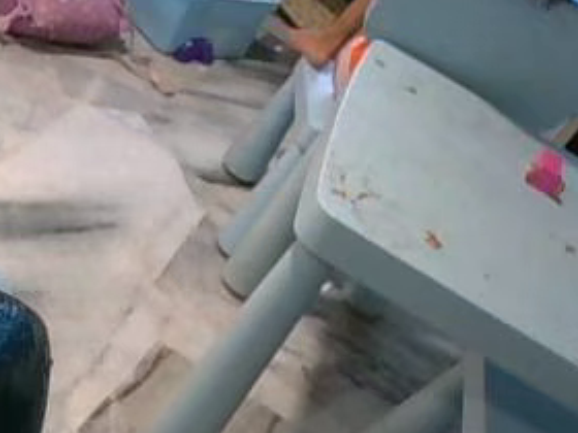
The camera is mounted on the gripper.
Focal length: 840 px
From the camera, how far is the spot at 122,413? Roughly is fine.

109 cm, roughly.

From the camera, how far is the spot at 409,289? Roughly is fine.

81 cm, roughly.

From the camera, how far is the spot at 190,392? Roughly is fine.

94 cm, roughly.

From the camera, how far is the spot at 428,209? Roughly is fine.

90 cm, roughly.

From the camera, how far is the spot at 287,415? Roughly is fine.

124 cm, roughly.

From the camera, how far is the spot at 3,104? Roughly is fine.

148 cm, roughly.

